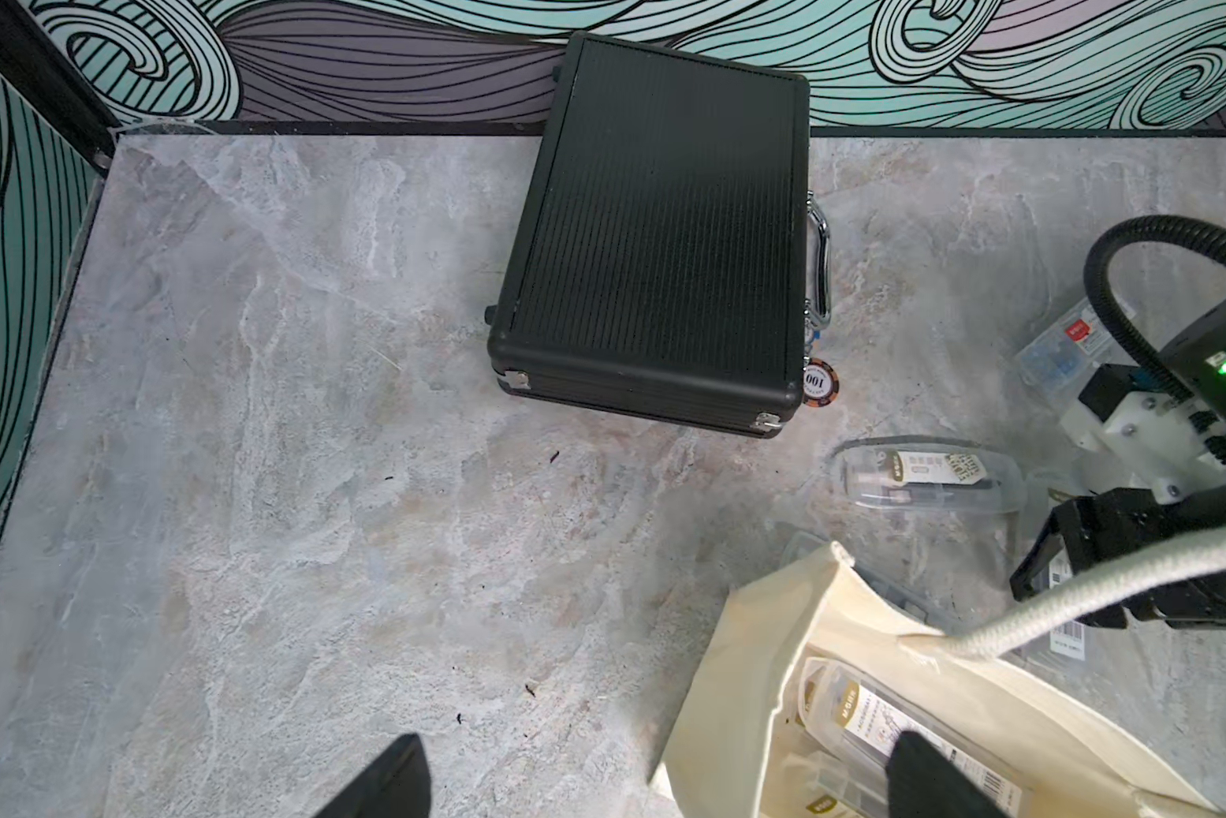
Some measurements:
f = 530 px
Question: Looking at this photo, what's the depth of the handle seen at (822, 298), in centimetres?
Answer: 44.8 centimetres

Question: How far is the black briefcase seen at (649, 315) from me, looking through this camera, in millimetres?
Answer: 355 millimetres

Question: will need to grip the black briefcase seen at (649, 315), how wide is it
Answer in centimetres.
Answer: 20.5 centimetres

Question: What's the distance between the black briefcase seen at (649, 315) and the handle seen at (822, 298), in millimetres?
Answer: 176 millimetres

